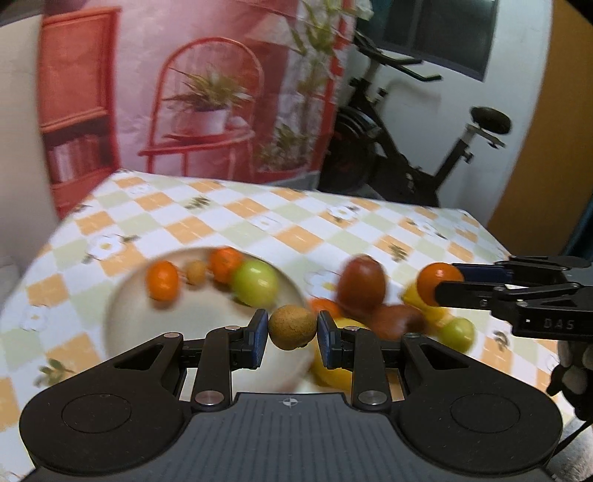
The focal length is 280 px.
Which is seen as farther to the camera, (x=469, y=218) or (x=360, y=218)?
(x=469, y=218)

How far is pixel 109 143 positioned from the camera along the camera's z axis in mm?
588

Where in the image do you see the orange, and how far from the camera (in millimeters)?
[431,278], 188 millimeters

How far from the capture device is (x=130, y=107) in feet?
1.908

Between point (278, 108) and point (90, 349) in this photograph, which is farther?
point (278, 108)

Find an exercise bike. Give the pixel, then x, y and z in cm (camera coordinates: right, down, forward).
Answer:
(384, 143), at (47.0, -53.9, 126.4)

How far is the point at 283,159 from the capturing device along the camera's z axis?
119.5cm

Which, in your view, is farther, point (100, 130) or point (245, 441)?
point (100, 130)

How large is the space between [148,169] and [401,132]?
134.5 centimetres

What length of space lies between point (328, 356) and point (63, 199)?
79.3 centimetres

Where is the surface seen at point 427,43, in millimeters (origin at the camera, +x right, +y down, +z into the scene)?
(821, -1244, 1163)

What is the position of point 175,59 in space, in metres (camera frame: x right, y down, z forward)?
(-0.324, -0.537, 0.593)

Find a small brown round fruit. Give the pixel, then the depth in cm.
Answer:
[292, 326], 14.7 cm

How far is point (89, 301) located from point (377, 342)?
293 millimetres

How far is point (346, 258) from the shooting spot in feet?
1.272

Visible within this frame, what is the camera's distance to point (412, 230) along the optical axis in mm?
498

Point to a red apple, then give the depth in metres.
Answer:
(361, 283), 0.279 metres

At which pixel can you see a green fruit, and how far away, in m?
(457, 333), 0.250 m

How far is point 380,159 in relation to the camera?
4.361 feet

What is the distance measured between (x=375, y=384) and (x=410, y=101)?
1.660 meters

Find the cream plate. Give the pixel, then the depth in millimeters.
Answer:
(122, 319), 223 millimeters

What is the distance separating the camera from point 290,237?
405mm

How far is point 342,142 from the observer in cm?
138.6
